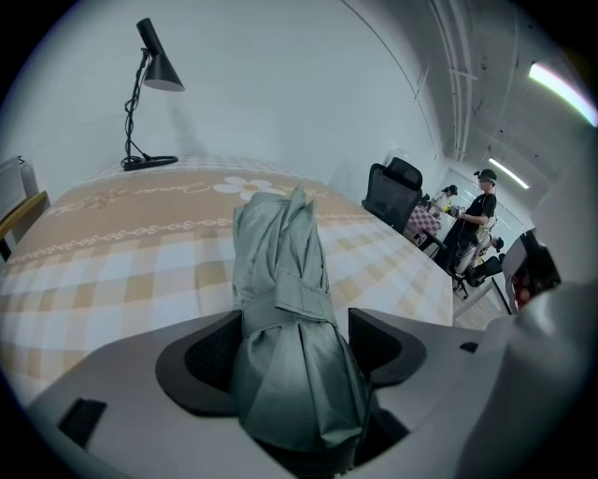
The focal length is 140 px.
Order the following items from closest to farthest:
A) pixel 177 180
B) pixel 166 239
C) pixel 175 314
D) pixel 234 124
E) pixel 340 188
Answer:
pixel 175 314
pixel 166 239
pixel 177 180
pixel 234 124
pixel 340 188

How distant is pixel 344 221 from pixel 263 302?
278mm

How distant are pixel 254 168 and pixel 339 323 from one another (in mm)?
521

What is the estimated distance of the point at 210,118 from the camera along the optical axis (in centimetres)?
44.3

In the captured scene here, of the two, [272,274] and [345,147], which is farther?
[345,147]

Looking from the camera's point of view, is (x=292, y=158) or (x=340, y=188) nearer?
(x=292, y=158)

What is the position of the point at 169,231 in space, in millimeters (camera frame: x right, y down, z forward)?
(-161, -9, 140)

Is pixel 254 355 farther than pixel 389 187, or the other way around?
pixel 389 187

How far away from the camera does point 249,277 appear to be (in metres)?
0.09

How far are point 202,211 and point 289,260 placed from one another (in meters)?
0.18

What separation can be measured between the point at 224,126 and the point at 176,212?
1.953ft

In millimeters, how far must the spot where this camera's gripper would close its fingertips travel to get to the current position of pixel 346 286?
67

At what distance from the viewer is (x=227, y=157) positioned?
53.0 centimetres

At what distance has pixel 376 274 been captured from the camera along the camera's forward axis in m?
0.19

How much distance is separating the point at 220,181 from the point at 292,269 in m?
0.32

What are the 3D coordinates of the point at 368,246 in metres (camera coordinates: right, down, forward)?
(0.132, 0.015, 0.251)

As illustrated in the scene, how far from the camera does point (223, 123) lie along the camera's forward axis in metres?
0.49

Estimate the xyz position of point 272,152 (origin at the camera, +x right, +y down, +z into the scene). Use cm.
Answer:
(-14.4, -47.1, 69.8)

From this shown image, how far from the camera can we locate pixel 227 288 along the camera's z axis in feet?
0.38

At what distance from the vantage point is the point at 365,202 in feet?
2.45

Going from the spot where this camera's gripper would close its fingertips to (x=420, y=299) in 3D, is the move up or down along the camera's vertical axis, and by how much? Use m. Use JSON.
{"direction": "down", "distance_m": 0.042}

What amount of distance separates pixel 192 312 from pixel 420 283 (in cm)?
32.9

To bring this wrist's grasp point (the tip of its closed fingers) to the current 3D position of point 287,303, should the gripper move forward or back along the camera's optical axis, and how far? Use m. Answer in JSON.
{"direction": "back", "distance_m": 0.044}

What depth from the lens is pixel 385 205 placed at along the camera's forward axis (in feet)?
3.04

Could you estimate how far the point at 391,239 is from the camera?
1.036ft

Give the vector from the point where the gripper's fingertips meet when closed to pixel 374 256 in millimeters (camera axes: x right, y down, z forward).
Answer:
(123, -22, 117)

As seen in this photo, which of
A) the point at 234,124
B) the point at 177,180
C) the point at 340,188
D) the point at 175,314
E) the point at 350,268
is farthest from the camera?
the point at 340,188
